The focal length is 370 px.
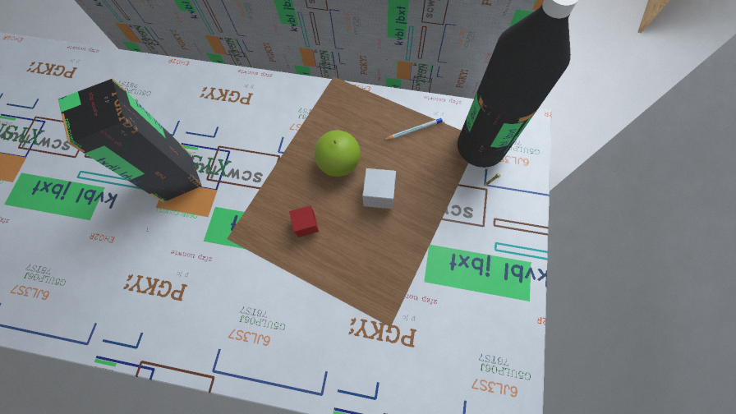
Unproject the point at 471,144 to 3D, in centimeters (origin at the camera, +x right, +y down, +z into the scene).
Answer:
(17.1, -10.2, 60.3)

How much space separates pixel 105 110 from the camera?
45.8 cm

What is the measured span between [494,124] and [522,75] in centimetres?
10.3

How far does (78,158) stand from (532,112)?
778 millimetres

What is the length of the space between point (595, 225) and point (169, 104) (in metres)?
0.884

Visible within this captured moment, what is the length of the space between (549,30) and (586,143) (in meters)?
1.110

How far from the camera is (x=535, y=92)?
44.9 cm

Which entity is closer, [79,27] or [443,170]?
[443,170]

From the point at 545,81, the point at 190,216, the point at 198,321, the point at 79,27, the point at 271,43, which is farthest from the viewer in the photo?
the point at 79,27

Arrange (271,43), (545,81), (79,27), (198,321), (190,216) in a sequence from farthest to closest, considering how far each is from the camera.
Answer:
(79,27)
(271,43)
(190,216)
(198,321)
(545,81)

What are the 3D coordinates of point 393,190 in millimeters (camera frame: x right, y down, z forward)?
(40, -25, 585)

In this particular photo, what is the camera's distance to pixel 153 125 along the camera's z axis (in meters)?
0.544

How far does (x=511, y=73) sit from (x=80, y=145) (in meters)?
0.533

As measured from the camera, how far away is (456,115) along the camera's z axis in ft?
2.250

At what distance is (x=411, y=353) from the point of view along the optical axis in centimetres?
55.1

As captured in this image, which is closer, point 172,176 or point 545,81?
point 545,81

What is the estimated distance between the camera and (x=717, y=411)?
0.427 metres

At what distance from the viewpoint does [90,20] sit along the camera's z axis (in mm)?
1583

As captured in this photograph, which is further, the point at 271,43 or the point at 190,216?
the point at 271,43

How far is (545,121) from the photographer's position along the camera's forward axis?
67.7cm

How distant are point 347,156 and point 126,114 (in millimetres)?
304

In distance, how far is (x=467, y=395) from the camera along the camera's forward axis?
0.531 metres

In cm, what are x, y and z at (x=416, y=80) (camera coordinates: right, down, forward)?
(14.1, -37.3, 108.1)
